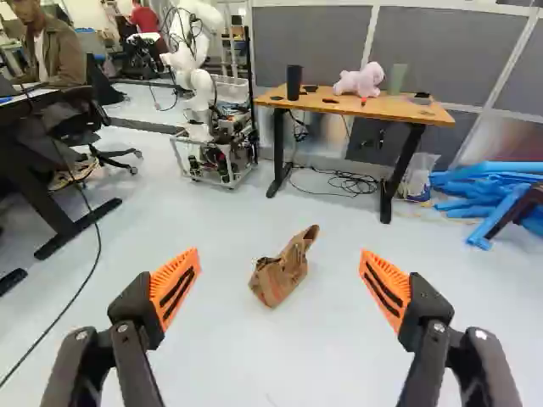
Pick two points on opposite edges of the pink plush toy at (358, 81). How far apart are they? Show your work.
Actual size ≈ 29.5 cm
Endpoints: (333, 85), (384, 77)
Apparent size = √((384 - 333)² + (85 - 77)²) = 52 px
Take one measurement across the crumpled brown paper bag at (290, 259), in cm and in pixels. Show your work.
Actual size ≈ 42.1 cm
Endpoints: (255, 295), (318, 232)
Apparent size = √((318 - 255)² + (295 - 232)²) = 89 px
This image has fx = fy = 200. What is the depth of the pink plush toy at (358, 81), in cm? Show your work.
Depth = focal length · actual size / apparent size = 200 · 29.5 / 52 = 113.5 cm
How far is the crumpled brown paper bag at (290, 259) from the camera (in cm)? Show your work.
Depth = focal length · actual size / apparent size = 200 · 42.1 / 89 = 94.6 cm
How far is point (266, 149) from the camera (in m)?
1.99
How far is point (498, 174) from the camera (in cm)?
118.5
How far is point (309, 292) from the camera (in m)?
1.04
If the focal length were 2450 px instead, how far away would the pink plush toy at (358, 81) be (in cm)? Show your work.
Depth = focal length · actual size / apparent size = 2450 · 29.5 / 52 = 1389.9 cm
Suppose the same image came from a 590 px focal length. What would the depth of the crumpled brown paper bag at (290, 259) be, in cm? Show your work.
Depth = focal length · actual size / apparent size = 590 · 42.1 / 89 = 279.1 cm
